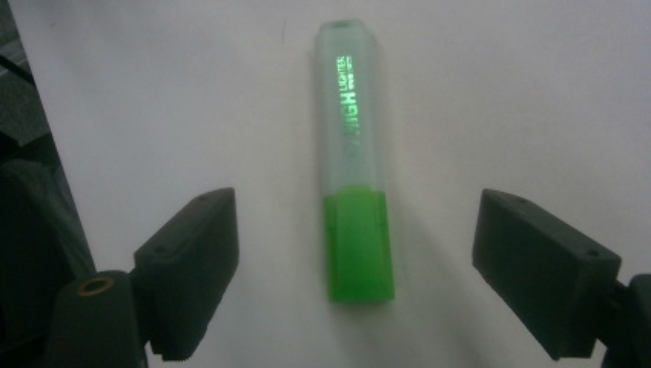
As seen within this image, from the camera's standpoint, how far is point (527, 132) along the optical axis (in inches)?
5.46

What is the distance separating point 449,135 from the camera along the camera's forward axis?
0.466ft

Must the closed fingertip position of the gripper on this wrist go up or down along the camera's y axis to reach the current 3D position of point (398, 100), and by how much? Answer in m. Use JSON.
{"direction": "up", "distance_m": 0.046}

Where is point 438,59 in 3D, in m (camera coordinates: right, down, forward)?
(0.052, -0.058, 0.152)

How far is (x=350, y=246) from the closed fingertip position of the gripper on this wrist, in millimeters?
15

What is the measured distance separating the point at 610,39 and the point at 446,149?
9.0 centimetres

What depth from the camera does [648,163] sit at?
13.0 centimetres

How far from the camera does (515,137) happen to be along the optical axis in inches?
5.46

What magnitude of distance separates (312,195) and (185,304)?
0.079 m

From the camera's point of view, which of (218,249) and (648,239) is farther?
(648,239)

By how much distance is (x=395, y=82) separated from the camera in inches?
5.95

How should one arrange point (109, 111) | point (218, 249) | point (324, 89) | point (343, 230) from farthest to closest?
point (109, 111), point (324, 89), point (343, 230), point (218, 249)

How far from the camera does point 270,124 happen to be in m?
0.152

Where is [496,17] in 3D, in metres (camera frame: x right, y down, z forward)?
(0.081, -0.079, 0.155)

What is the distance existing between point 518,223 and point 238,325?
106 millimetres

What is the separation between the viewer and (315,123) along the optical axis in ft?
0.491

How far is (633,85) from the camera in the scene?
0.139 meters

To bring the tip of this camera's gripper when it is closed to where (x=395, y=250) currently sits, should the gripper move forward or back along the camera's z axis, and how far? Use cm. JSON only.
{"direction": "forward", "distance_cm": 1.9}

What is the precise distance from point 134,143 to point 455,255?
151mm

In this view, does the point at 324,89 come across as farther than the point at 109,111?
No

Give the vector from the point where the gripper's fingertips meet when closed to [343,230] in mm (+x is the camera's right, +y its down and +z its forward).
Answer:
(-2, 8, 9)

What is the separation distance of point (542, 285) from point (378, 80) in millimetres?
109

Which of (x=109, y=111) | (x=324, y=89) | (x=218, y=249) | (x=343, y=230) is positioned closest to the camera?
(x=218, y=249)

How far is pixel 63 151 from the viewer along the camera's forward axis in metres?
0.159

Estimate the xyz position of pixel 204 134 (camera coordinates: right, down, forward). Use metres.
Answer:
(-0.055, -0.024, 0.154)

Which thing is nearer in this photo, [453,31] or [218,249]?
[218,249]

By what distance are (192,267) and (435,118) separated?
11.5 centimetres
